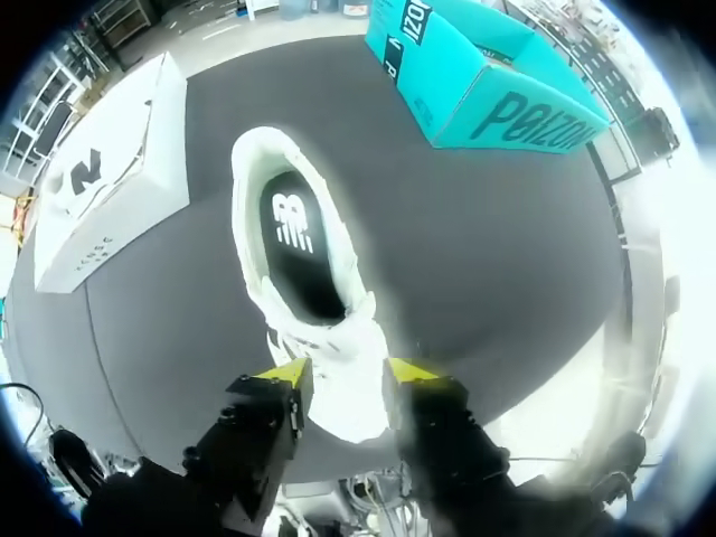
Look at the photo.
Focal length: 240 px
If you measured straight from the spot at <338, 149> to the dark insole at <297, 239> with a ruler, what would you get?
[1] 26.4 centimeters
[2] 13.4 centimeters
2
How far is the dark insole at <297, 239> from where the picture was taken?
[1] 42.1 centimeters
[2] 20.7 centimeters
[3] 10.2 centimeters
2
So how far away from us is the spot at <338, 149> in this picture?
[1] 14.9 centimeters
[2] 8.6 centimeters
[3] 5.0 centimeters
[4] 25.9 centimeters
4
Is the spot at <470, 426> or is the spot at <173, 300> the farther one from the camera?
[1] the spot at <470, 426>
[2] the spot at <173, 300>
2
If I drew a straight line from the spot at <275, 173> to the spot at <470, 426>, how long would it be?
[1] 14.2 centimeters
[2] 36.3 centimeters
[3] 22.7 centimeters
3
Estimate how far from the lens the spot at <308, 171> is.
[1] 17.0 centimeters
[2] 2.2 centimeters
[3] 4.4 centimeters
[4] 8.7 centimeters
1
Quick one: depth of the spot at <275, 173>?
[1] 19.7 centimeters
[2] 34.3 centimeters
1
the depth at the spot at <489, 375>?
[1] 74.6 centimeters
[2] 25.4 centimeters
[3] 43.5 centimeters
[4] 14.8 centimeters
2
